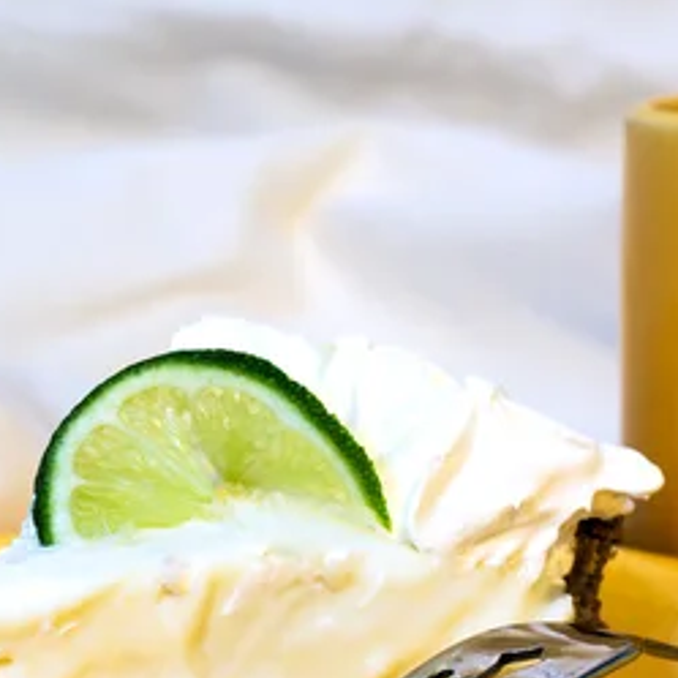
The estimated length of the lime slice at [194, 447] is 45 millimeters.
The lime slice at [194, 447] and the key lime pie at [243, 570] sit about 22 millimeters from each other.
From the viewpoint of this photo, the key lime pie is 493 millimeters away.
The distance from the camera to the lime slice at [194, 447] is 504 millimeters.
